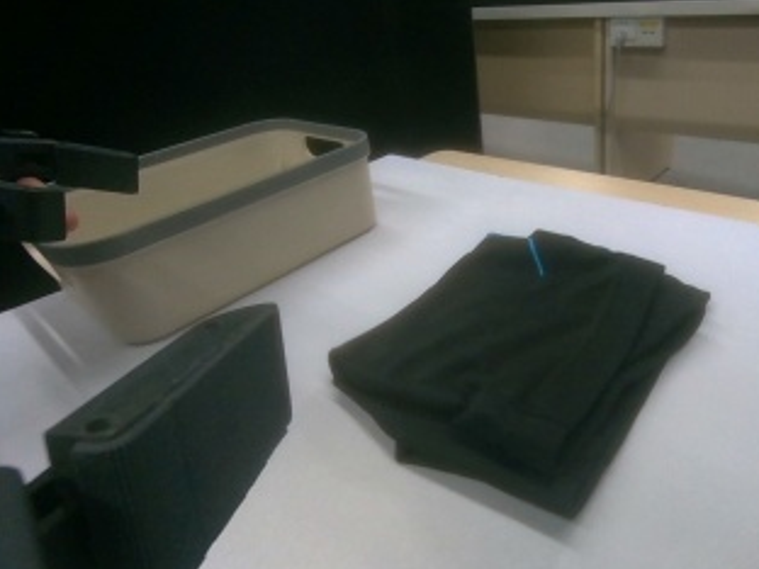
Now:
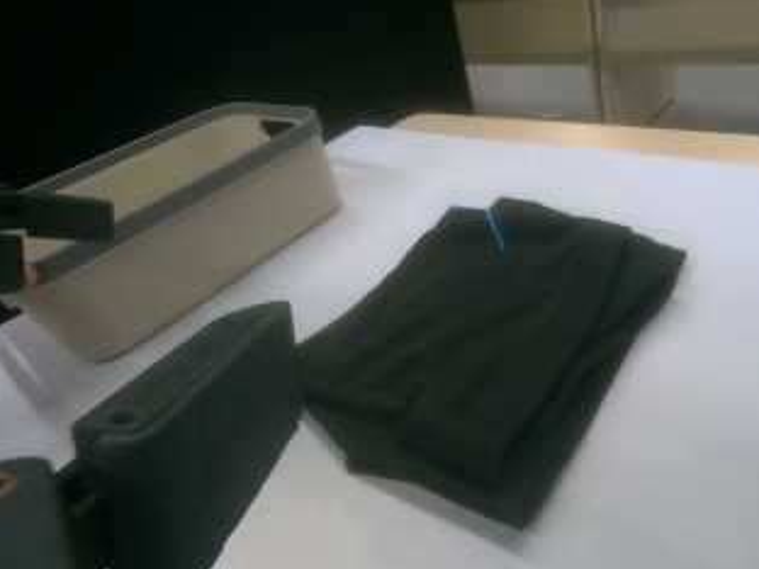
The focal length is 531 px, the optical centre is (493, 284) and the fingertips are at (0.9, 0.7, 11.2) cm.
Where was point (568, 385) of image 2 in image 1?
[610, 396]
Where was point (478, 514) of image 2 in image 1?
[529, 504]
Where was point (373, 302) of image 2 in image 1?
[418, 311]
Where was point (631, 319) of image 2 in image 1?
[663, 347]
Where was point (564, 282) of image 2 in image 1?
[603, 308]
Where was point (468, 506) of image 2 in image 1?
[520, 497]
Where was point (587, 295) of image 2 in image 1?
[625, 321]
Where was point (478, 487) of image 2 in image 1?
[532, 479]
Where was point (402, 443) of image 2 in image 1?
[457, 436]
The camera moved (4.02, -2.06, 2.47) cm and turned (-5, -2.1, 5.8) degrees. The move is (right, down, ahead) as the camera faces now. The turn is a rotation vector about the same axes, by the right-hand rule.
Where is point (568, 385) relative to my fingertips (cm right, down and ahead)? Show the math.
In image 1: (610, 396)
Lens distortion: small
Corrected for the turn = (610, 396) rotated by (5, 2.1, -5.8) degrees = (637, 336)
Disparity in x = 637 - 568 = 69 px
Pixels from centre = 637 - 493 = 144 px
Depth = (focal length * move right - pixels from centre * move ahead) / disparity = (531 * 4.02 - 144 * 2.47) / 69 = (2134.62 - 355.68) / 69 = 1778.94 / 69 = 25.8 cm
Right of the camera = (x - centre x) * depth / focal length = (568 - 493) * 25.8 / 531 = 3.6 cm
Down from the camera = (y - centre y) * depth / focal length = (385 - 284) * 25.8 / 531 = 4.9 cm
Offset = (right, down, depth) - fingertips = (3.6, 4.9, 25.8) - (0.9, 0.7, 11.2) = (2.7, 4.2, 14.6) cm
If I closed now, would that point be between the fingertips? no
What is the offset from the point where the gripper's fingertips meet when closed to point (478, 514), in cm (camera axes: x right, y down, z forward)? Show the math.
In image 1: (529, 504)
Lens distortion: small
Corrected for the turn = (529, 504) rotated by (5, 2.1, -5.8) degrees = (566, 447)
Disparity in x = 566 - 478 = 88 px
Pixels from centre = 566 - 493 = 73 px
Depth = (focal length * move right - pixels from centre * move ahead) / disparity = (531 * 4.02 - 73 * 2.47) / 88 = (2134.62 - 180.31) / 88 = 1954.31 / 88 = 22.2 cm
Right of the camera = (x - centre x) * depth / focal length = (478 - 493) * 22.2 / 531 = -0.6 cm
Down from the camera = (y - centre y) * depth / focal length = (514 - 284) * 22.2 / 531 = 9.6 cm
Offset = (right, down, depth) - fingertips = (-0.6, 9.6, 22.2) - (0.9, 0.7, 11.2) = (-1.5, 8.9, 11.0) cm
If I closed now, would that point be between the fingertips? no
